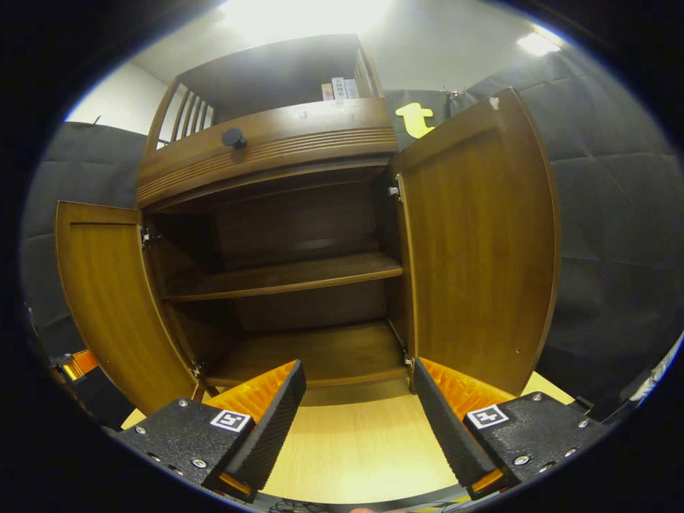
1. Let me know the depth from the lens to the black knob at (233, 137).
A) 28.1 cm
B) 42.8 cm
A) 28.1 cm
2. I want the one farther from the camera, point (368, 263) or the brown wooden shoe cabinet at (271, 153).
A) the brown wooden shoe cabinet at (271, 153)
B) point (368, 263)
B) point (368, 263)
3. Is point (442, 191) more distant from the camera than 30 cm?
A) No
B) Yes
A) No
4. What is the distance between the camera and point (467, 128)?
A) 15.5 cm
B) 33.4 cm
A) 15.5 cm
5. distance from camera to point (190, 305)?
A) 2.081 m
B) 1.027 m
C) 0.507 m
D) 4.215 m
C) 0.507 m
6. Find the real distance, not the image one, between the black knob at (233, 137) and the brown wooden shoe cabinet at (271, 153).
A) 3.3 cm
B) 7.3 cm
B) 7.3 cm
